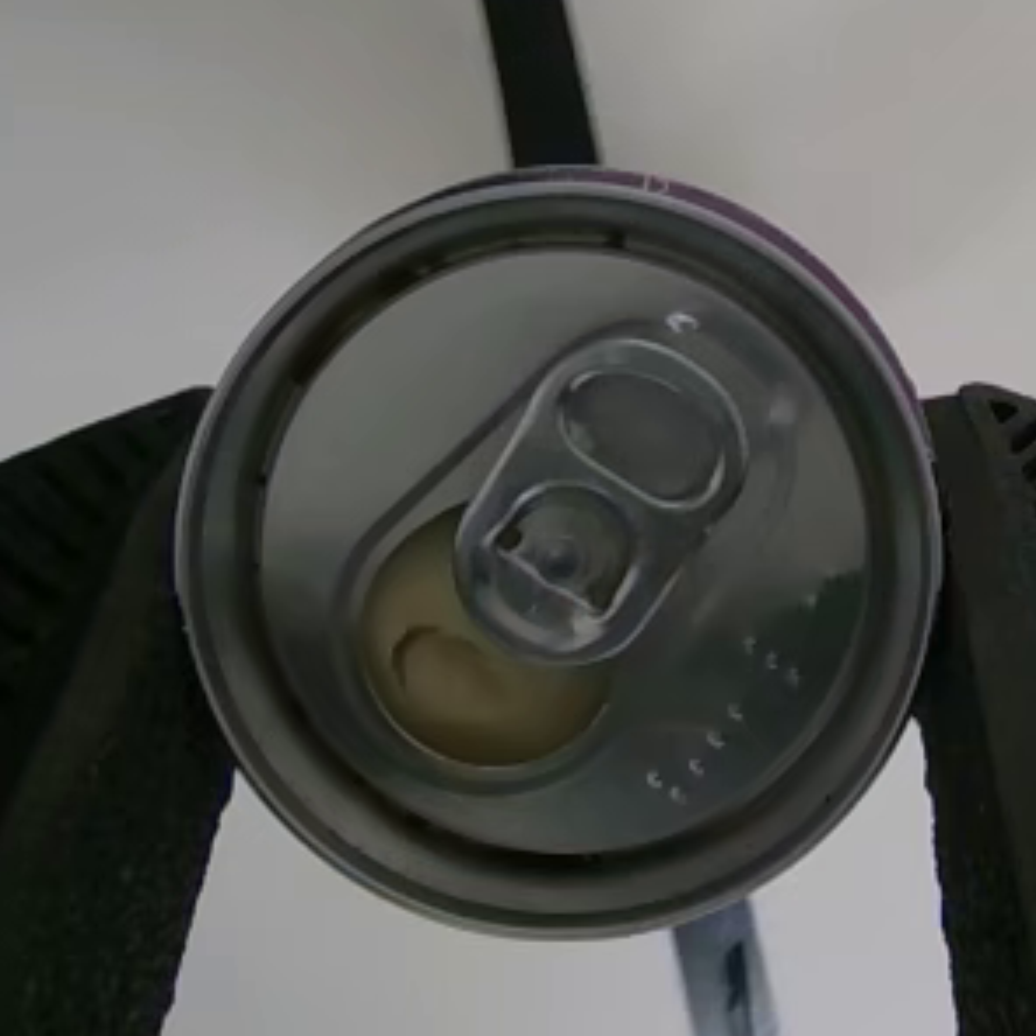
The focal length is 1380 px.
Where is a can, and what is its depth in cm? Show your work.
Location: (558, 551)
Edges: (483, 925), (632, 177)
Size in pixels = sqrt((632 - 483)**2 + (925 - 177)**2) = 763 px
True size ~ 5.3 cm
Distance from the camera = focal length * true size / size in pixels = 1380 * 5.3 / 763 = 9.6 cm
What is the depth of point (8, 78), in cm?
29.6
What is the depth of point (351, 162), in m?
0.30
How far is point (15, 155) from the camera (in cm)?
29.6
